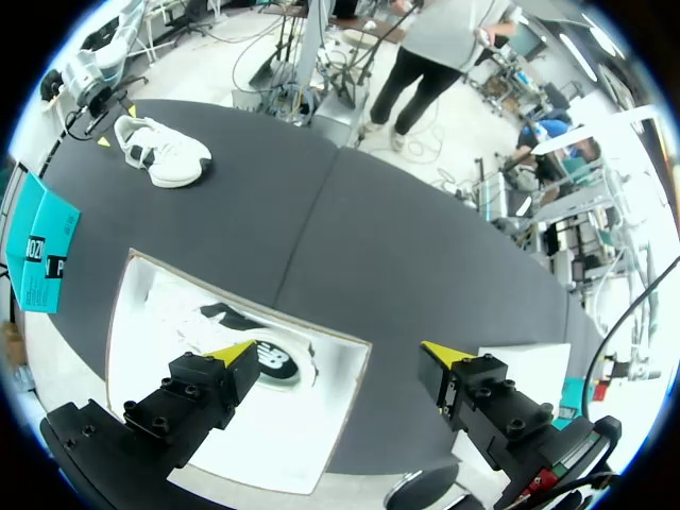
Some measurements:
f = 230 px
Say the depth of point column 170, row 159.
Depth: 29.4 cm.
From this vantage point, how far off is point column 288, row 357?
Depth: 29.9 cm.
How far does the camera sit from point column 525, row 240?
143.2 cm.
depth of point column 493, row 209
I'd estimate 131.1 cm.
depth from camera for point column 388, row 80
Close to 100.9 cm.
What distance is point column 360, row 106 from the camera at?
About 105.8 cm from the camera.
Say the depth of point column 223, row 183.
The camera is 37.0 cm from point column 223, row 183.
